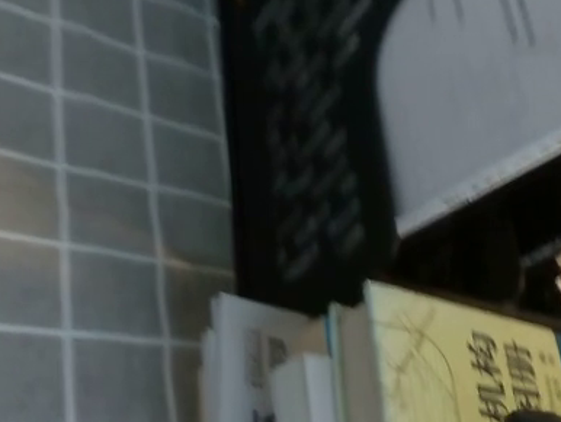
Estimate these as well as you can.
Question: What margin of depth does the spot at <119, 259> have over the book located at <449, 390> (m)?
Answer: 0.059 m

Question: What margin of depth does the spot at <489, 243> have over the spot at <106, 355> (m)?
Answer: 0.063 m

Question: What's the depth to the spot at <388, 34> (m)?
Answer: 0.402 m

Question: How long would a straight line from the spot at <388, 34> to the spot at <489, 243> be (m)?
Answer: 0.111 m

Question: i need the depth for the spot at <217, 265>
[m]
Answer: 0.432 m

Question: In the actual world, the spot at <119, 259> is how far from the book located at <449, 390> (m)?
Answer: 0.156 m

